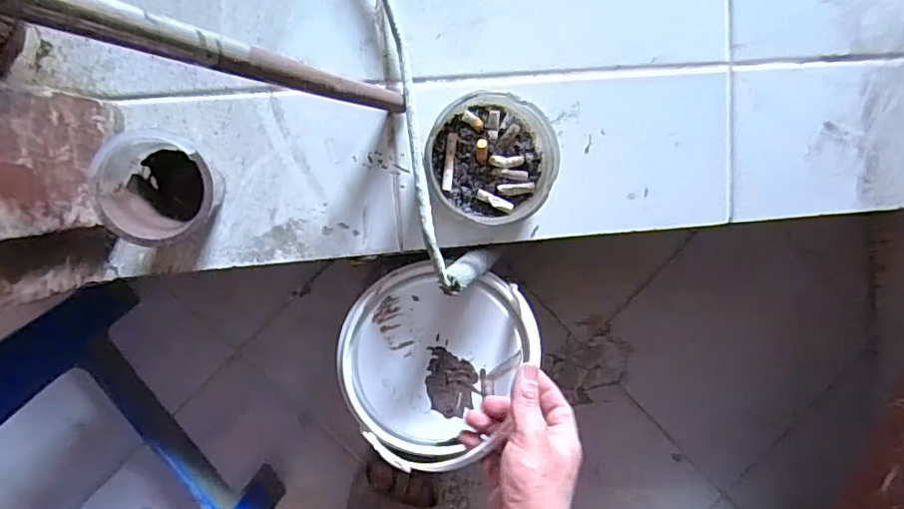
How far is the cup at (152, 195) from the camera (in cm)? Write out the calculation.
Edges: (90, 187), (216, 187)
Real size ≈ 9.0 cm
Apparent size = 216 − 90 = 126 px
Focal length ≈ 570 px
Depth = focal length × real size / apparent size = 570 × 9.0 / 126 = 40.7 cm
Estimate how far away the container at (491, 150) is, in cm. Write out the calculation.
Edges: (424, 158), (560, 158)
Real size ≈ 11.1 cm
Apparent size = 560 − 424 = 136 px
Depth = focal length × real size / apparent size = 570 × 11.1 / 136 = 46.5 cm
